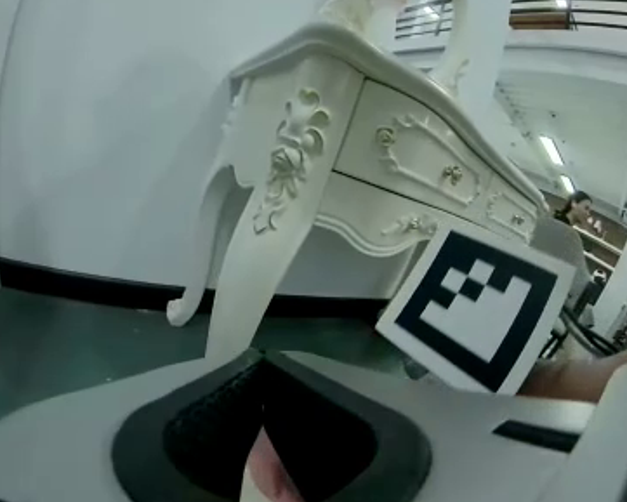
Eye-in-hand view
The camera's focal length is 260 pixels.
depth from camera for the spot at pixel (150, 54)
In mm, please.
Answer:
424 millimetres
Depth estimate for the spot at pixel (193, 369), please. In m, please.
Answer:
0.086 metres
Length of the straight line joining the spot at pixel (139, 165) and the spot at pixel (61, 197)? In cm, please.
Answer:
22.9 centimetres
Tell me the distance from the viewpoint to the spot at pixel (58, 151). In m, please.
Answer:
0.411 metres
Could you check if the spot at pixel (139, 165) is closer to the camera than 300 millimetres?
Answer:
no
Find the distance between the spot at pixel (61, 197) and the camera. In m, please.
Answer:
0.460 metres
